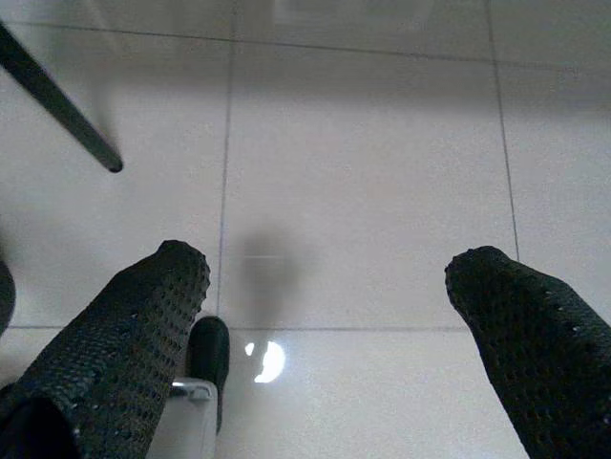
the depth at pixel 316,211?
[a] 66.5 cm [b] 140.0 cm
a

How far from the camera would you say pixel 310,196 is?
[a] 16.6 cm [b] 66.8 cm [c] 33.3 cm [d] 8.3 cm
b

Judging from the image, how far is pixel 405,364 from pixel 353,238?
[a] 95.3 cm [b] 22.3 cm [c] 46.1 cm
b

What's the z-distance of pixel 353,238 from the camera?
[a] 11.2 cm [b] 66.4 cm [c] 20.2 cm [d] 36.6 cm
b

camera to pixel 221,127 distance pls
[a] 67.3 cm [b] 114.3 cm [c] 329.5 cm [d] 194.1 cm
a

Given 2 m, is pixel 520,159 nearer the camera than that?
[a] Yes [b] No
a

